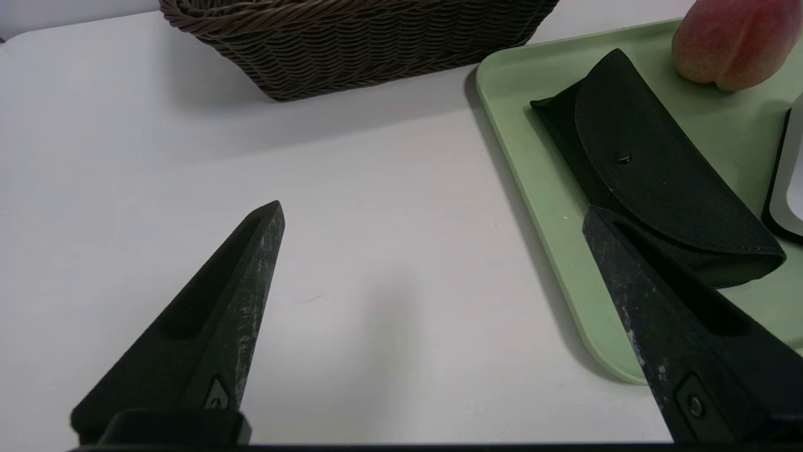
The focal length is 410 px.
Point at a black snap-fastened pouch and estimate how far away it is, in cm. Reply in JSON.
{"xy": [645, 176], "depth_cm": 24.3}
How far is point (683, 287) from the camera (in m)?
0.087
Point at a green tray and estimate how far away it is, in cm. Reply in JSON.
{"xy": [731, 123], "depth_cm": 30.0}
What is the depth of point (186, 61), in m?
0.368
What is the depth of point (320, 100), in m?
0.335
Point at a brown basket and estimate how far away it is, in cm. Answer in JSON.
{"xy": [313, 48], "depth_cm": 27.9}
